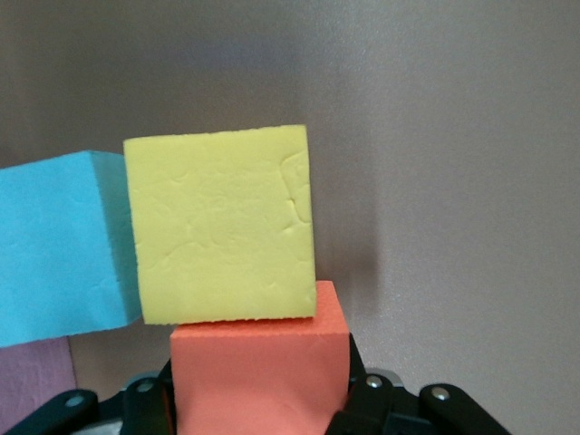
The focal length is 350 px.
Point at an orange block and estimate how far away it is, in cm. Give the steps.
Location: (250, 376)
Endpoints: (172, 364), (348, 356)
Apparent span = √((348 − 172)² + (364 − 356)²) = 176 px
True span ≈ 5.6 cm
Distance = focal length × true span / apparent span = 350 × 5.6 / 176 = 11.1 cm
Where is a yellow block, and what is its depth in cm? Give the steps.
Location: (220, 199)
Endpoints: (214, 133), (229, 319)
Apparent span = √((229 − 214)² + (319 − 133)²) = 187 px
True span ≈ 6.0 cm
Distance = focal length × true span / apparent span = 350 × 6.0 / 187 = 11.2 cm
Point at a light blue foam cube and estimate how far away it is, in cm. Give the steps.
Location: (67, 246)
Endpoints: (51, 159), (71, 333)
Apparent span = √((71 − 51)² + (333 − 159)²) = 175 px
True span ≈ 5.8 cm
Distance = focal length × true span / apparent span = 350 × 5.8 / 175 = 11.6 cm
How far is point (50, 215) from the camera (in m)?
0.114
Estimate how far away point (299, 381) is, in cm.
11.4
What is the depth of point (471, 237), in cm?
16.6
